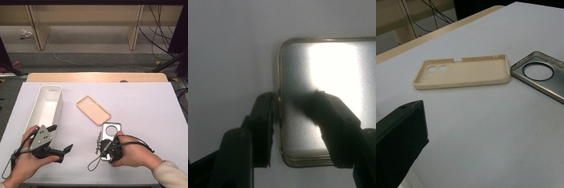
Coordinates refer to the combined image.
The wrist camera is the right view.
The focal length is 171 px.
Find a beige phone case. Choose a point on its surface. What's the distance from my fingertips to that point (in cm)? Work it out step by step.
Where the fingertips would meet: pixel (507, 105), depth ≈ 11.4 cm
Beige phone case: pixel (462, 71), depth ≈ 31.8 cm
Forward = object depth - fingertip depth = 31.8 - 11.4 = 20.4 cm
Right of the fingertips ≈ -6.7 cm
Down from the fingertips ≈ -4.9 cm
Total distance = sqrt(forward^2 + right^2 + down^2) = sqrt(20.4^2 + (-6.7)^2 + (-4.9)^2) = 22.0 cm
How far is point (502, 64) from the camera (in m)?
0.33
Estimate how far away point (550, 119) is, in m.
0.22
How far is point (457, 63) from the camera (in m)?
0.34
